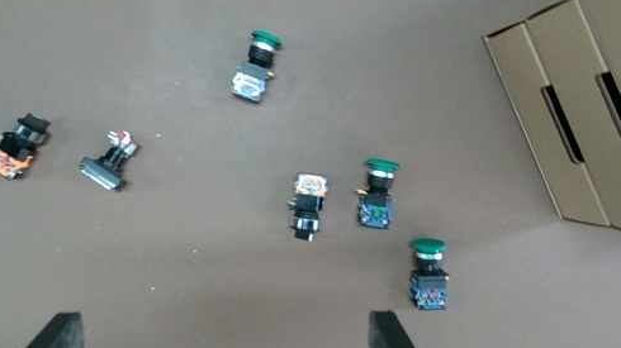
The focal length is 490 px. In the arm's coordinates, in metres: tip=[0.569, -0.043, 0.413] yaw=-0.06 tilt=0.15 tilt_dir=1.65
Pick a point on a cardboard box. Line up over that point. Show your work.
Cardboard box: pixel (578, 65)
Going straight down, the gripper lands at: (255, 214)
Offset right in the image ≈ 0.307 m
Offset up in the image ≈ 0.147 m
Image right, in the arm's axes = (cos(yaw), sin(yaw)) = (cos(-0.06), sin(-0.06)) = (0.998, -0.060)
Image up, in the arm's axes = (-sin(yaw), cos(yaw)) = (0.060, 0.998)
Move = offset right * image right + offset up * image up = 0.307 * (0.998, -0.060) + 0.147 * (0.060, 0.998) = (0.315, 0.128) m
New position = tip + move = (0.569, -0.043) + (0.315, 0.128) = (0.884, 0.085) m
Length of the move = sqrt(0.315^2 + 0.128^2) = 0.340 m
Lined up already (within 0.02 m)? 0.340 >= 0.02, so no
